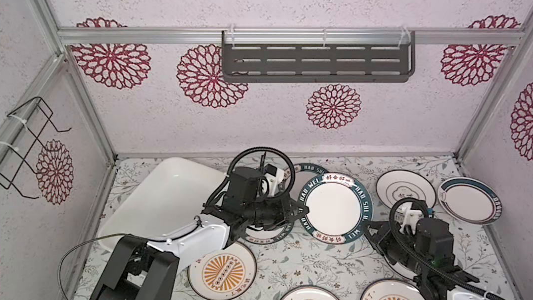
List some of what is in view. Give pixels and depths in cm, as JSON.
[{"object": "striped rim plate", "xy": [470, 201], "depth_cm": 111.9}]
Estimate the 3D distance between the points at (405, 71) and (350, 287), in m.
0.574
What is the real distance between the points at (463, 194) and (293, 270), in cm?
58.9
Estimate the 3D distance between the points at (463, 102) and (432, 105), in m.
0.092
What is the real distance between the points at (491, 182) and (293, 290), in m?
0.715
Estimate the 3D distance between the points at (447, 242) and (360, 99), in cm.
61.0
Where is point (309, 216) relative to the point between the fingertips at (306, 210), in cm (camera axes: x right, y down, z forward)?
0.6, 1.4, -1.1
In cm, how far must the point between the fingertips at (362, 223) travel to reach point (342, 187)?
10.1
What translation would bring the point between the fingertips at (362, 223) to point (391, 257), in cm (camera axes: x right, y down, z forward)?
4.0, 6.7, -8.5
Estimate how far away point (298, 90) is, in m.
1.109
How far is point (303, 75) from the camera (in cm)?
96.1
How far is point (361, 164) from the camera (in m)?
1.229
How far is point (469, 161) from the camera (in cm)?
127.2
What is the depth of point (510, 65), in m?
1.009
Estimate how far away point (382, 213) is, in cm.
109.5
